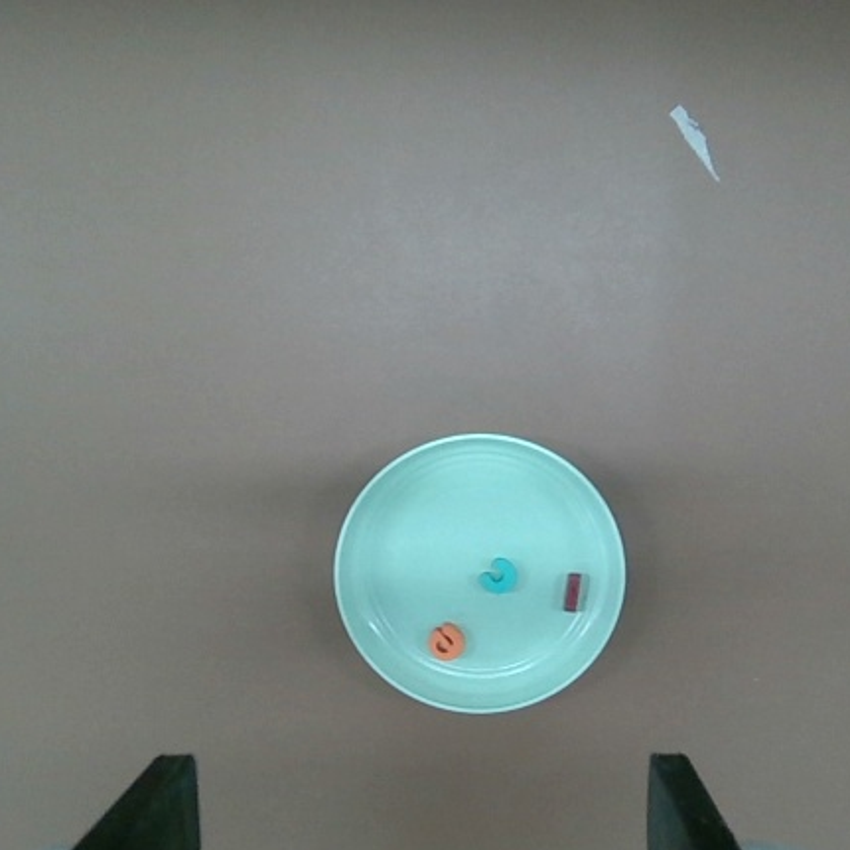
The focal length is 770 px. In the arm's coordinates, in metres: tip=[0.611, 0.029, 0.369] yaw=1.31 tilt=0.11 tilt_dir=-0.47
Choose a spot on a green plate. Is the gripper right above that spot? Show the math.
Green plate: pixel (470, 501)
Going straight down, the gripper lands at: (470, 466)
Error right in the image ≈ -0.001 m
Error up in the image ≈ -0.026 m
Image right, in the arm's axes = (cos(yaw), sin(yaw)) = (cos(1.31), sin(1.31)) = (0.258, 0.966)
Image up, in the arm's axes = (-sin(yaw), cos(yaw)) = (-0.966, 0.258)
Move = error right · image right + error up · image up = -0.001 · (0.258, 0.966) + (-0.026) · (-0.966, 0.258) = (0.025, -0.008) m
Target = tip + move = (0.611, 0.029) + (0.025, -0.008) = (0.636, 0.021) m
Distance to move = √(0.025² + (-0.008)²) = 0.026 m
Lined up (within 0.02 m)? 0.026 ≥ 0.02, so no
